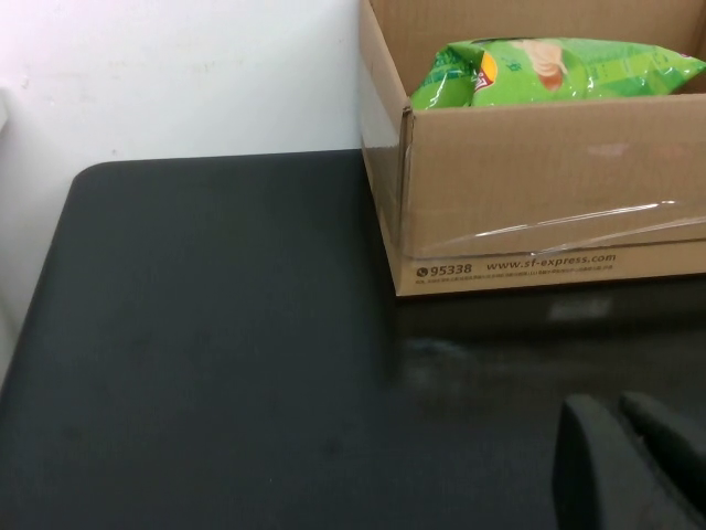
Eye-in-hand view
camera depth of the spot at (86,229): 55.9cm.
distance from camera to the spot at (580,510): 9.8cm.
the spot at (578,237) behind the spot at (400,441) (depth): 6.7cm.
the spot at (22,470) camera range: 38.1cm.
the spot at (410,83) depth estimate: 60.2cm.
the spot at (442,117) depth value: 38.8cm.
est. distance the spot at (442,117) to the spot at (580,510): 31.7cm.
